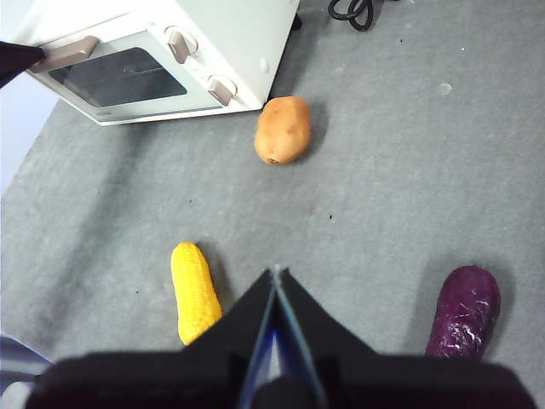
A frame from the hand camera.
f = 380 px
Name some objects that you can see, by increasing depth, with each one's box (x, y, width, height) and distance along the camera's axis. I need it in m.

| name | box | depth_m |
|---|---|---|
| purple eggplant | [425, 266, 76, 92] | 0.275 |
| yellow corn | [171, 243, 50, 102] | 0.398 |
| orange potato | [255, 96, 56, 68] | 0.428 |
| white toaster oven | [14, 0, 285, 125] | 0.492 |

